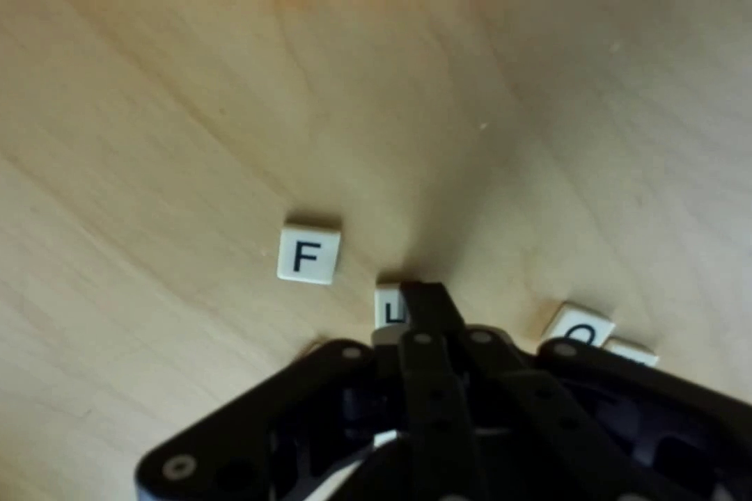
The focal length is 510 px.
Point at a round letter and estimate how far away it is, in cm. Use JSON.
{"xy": [579, 327], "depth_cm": 17.7}
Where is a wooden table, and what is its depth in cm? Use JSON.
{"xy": [92, 138], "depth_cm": 15.4}
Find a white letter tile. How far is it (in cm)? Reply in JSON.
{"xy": [390, 306], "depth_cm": 17.4}
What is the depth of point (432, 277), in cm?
17.3
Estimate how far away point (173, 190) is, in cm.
16.1
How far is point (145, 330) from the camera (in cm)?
18.4
